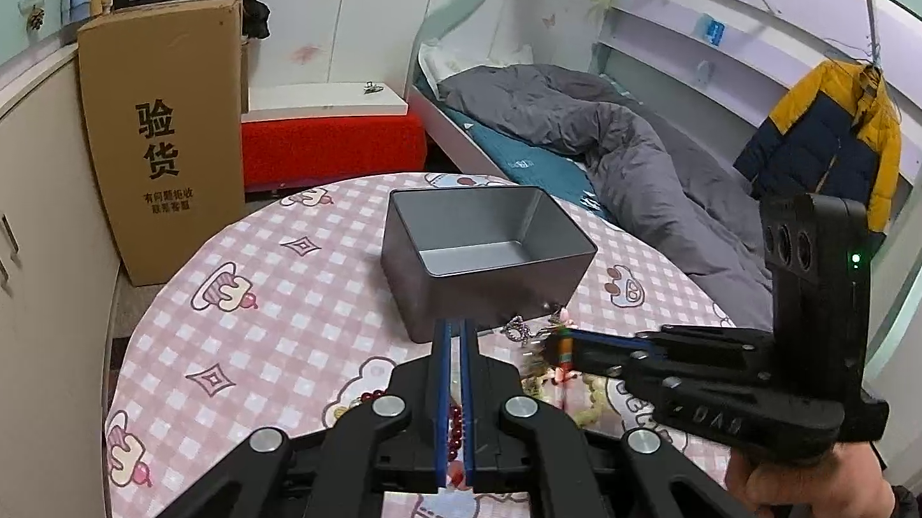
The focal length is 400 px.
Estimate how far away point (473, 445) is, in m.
0.072
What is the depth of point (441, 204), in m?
0.320
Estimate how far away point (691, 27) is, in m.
1.553
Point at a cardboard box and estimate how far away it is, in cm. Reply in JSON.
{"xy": [159, 70], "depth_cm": 67.4}
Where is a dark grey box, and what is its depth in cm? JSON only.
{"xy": [531, 245], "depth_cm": 37.2}
